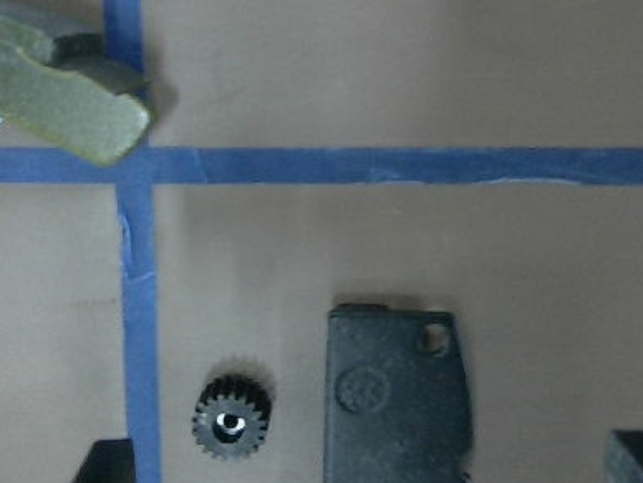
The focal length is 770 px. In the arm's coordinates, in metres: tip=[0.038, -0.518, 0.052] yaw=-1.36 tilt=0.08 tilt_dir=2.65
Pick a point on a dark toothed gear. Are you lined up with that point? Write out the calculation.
Dark toothed gear: at (231, 414)
Going straight down, the gripper lands at: (360, 357)
Offset right in the picture ≈ -0.037 m
Offset up in the picture ≈ -0.018 m
Picture right, in the arm's axes = (cos(yaw), sin(yaw)) = (cos(-1.36), sin(-1.36)) = (0.209, -0.978)
Picture up, in the arm's axes = (-sin(yaw), cos(yaw)) = (0.978, 0.209)
Move = offset right × picture right + offset up × picture up = -0.037 × (0.209, -0.978) + (-0.018) × (0.978, 0.209) = (-0.025, 0.032) m
Goal = tip + move = (0.038, -0.518) + (-0.025, 0.032) = (0.013, -0.486) m
Length of the move = √((-0.025)² + 0.032²) = 0.041 m
Lined up (within 0.02 m)? 0.041 ≥ 0.02, so no
